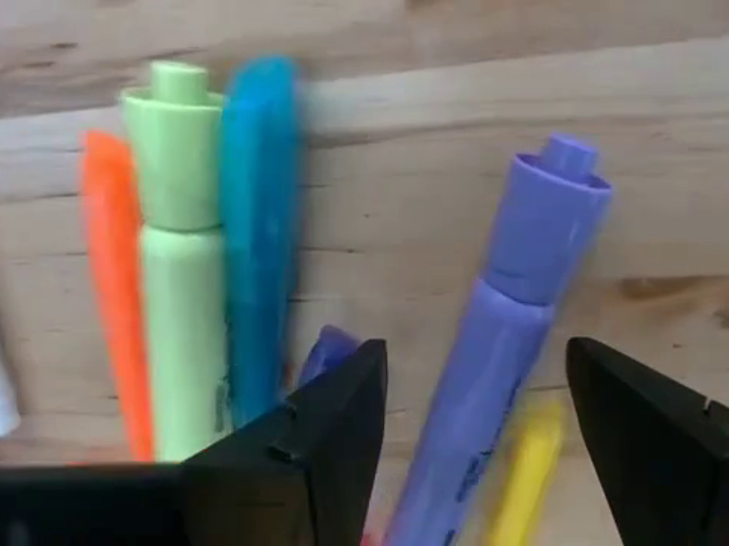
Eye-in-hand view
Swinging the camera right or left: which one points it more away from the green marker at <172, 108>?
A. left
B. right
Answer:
B. right
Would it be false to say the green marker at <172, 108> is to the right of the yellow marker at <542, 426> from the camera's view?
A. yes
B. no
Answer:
A. yes
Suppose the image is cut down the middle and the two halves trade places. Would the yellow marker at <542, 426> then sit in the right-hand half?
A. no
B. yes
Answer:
A. no
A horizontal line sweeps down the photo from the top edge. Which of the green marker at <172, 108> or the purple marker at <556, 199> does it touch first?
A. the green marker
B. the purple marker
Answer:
A. the green marker
